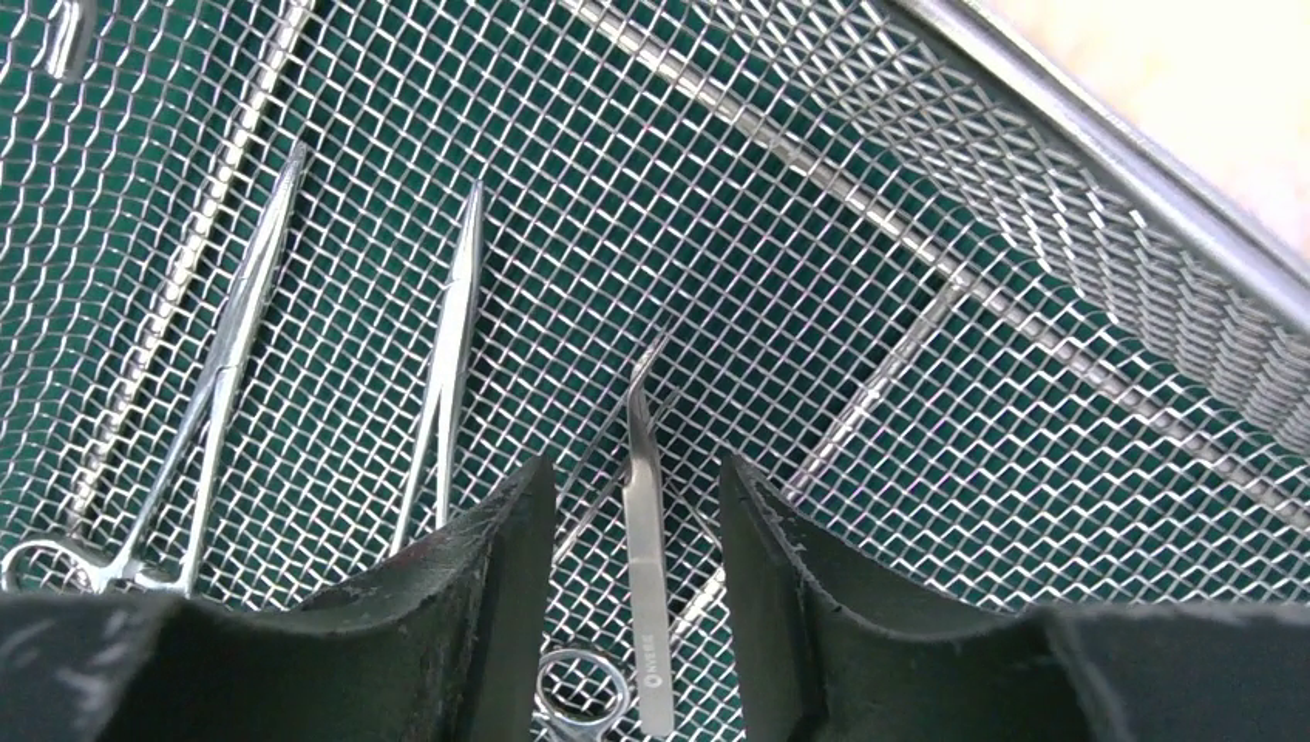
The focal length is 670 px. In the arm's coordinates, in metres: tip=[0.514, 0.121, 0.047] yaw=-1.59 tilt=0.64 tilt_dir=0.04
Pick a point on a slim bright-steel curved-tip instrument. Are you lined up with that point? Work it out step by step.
Slim bright-steel curved-tip instrument: at (121, 568)
Where the gripper would land if it went straight down: (641, 449)
Offset right in the image ~ -0.141 m
Offset up in the image ~ -0.038 m
Image right, in the arm's axes = (cos(yaw), sin(yaw)) = (cos(-1.59), sin(-1.59)) = (-0.019, -1.000)
Image up, in the arm's axes = (-sin(yaw), cos(yaw)) = (1.000, -0.019)
Move = offset right * image right + offset up * image up = -0.141 * (-0.019, -1.000) + (-0.038) * (1.000, -0.019) = (-0.035, 0.142) m
New position = tip + move = (0.514, 0.121) + (-0.035, 0.142) = (0.479, 0.263) m
Length of the move = sqrt((-0.035)**2 + 0.142**2) = 0.146 m
Lined up (within 0.02 m)? 0.146 >= 0.02, so no
